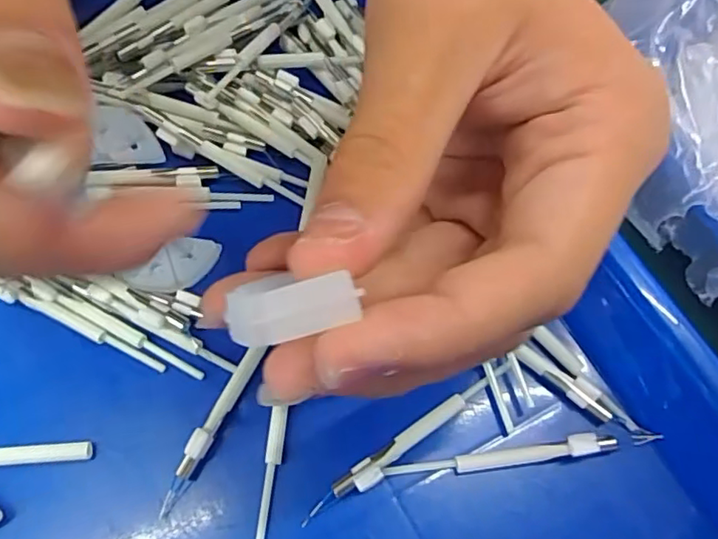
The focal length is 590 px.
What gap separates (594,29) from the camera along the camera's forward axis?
130 mm

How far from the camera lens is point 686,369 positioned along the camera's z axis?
16.5cm

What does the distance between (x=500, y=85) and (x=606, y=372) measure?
0.100 metres

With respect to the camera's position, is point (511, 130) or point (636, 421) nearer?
point (511, 130)

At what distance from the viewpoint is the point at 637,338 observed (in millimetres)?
175

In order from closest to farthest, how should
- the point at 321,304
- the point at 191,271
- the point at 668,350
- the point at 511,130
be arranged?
the point at 321,304 < the point at 511,130 < the point at 668,350 < the point at 191,271

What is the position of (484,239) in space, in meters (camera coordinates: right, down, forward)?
(0.031, -0.007, 0.148)

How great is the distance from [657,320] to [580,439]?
0.041 m

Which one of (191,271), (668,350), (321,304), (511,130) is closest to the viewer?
(321,304)

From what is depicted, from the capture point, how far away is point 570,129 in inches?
4.81

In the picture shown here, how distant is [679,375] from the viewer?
0.548 feet

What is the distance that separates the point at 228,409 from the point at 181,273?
0.159 feet

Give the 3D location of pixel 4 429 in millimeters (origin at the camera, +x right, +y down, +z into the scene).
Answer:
(-110, 50, 176)

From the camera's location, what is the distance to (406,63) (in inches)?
4.64

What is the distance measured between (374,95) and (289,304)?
46 millimetres

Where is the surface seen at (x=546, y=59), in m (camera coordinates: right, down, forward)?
(0.039, -0.044, 0.128)

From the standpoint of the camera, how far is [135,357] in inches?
7.32

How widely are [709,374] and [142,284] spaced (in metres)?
0.171

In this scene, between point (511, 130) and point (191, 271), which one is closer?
point (511, 130)

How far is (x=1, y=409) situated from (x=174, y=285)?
0.216 feet

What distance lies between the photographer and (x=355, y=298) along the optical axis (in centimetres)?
10.0

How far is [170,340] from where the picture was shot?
7.28 inches

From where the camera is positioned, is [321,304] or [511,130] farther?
[511,130]
